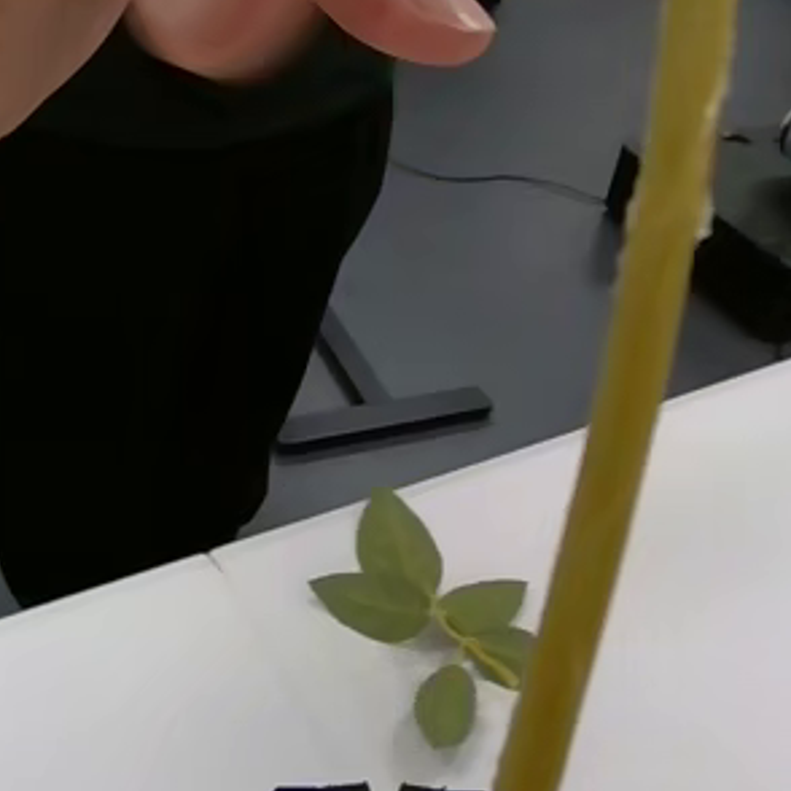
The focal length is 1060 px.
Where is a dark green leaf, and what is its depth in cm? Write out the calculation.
Pixel: (445, 708)
Edges: (445, 668), (445, 749)
Apparent size = 749 - 668 = 81 px
True size ≈ 3.6 cm
Depth = focal length · true size / apparent size = 1060 · 3.6 / 81 = 47.1 cm
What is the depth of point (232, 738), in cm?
44.4
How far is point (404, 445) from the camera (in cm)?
175.7
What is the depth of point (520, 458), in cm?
62.6
